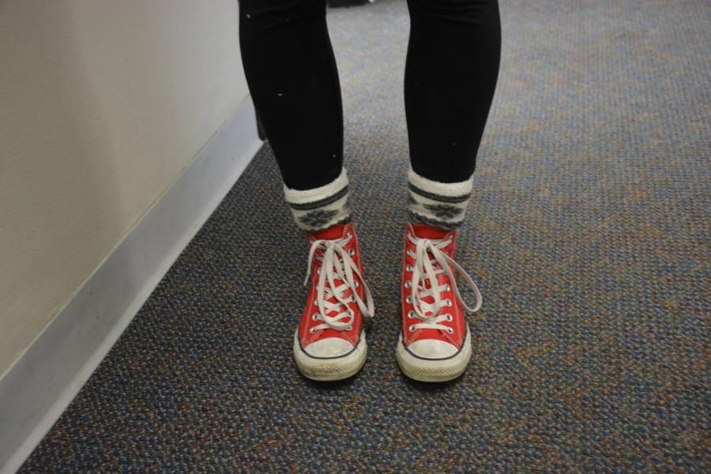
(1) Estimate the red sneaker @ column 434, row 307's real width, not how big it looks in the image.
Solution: 0.4 ft
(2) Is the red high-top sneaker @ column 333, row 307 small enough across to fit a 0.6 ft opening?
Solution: Yes
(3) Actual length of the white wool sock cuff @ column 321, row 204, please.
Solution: 0.3 ft
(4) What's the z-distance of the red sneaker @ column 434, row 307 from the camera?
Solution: 4.2 ft
